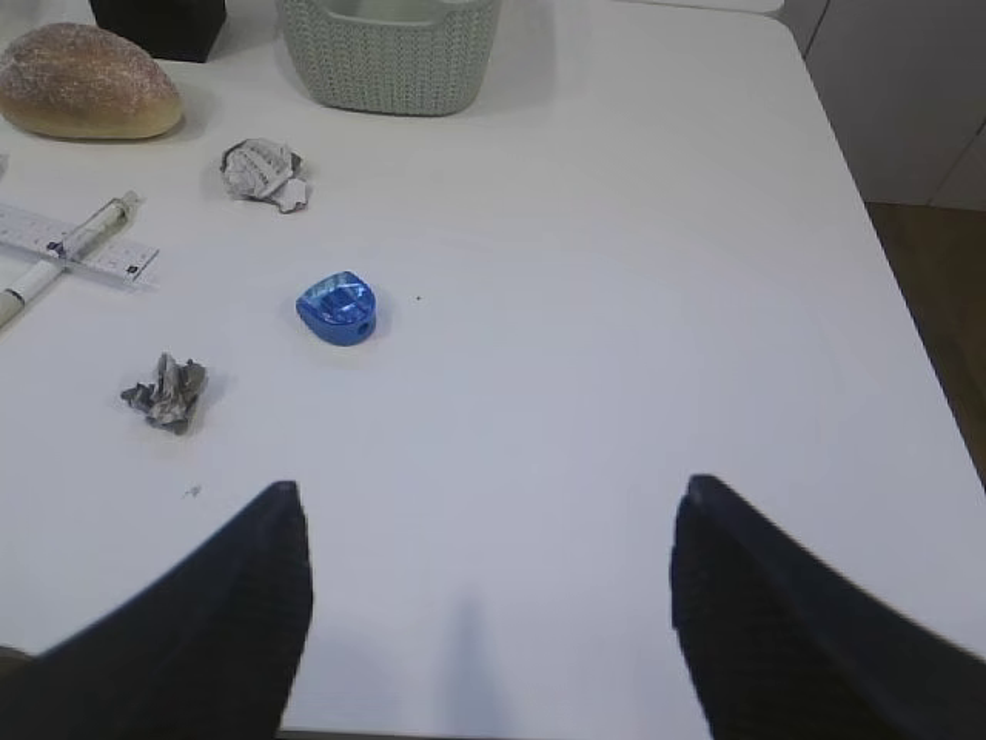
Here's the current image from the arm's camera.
Input: Test item: indicate whether the blue pencil sharpener is located left or right of the gripper.
Output: left
Input: What would it take, sideways and vertically, for the arm to point at the basket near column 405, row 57 in millimeters?
Output: left by 46, then up by 36
Input: What forward advance puts the fingertips level with the basket in millimeters? Leave out the unit.
Output: 426
